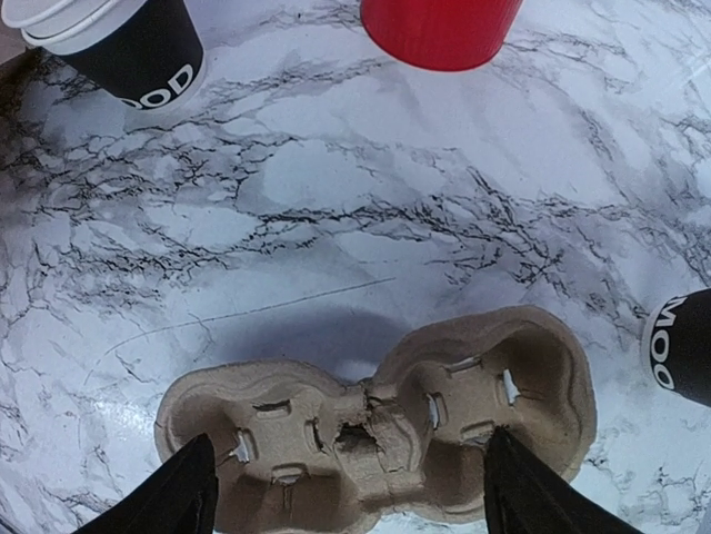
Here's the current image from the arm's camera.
Advance the TCP 3 inches along its approach direction: would it remain short of the cardboard cup carrier near x=378, y=428?
Answer:
no
aligned with the cardboard cup carrier near x=378, y=428 within 1 inch?
Answer:
no
